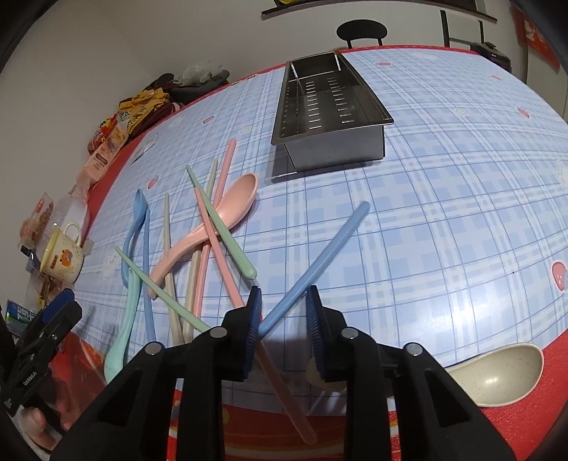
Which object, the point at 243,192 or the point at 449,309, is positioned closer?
the point at 449,309

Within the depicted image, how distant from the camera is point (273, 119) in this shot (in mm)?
261

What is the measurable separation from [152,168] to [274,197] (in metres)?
0.292

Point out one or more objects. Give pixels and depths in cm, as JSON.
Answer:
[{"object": "steel utensil tray", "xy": [330, 103], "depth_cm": 23.9}, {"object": "green chopstick", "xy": [222, 227], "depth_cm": 16.0}]

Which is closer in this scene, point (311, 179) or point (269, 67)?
point (311, 179)

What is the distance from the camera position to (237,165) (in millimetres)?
231

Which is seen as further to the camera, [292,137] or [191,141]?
[191,141]

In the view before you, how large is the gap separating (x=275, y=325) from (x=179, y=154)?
1.039ft

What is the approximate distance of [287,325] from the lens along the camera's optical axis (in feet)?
0.415

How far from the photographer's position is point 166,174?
0.296 metres

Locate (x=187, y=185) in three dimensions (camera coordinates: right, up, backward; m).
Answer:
(-0.119, 0.064, -0.251)

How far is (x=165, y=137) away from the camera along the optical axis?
1.351 feet

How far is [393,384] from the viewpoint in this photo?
60 mm

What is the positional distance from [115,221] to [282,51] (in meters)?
1.175

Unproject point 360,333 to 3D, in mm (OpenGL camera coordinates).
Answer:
(30, -38, -74)

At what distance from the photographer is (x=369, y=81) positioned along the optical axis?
24.8cm

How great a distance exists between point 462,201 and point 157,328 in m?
0.269

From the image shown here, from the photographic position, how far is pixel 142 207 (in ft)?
0.813
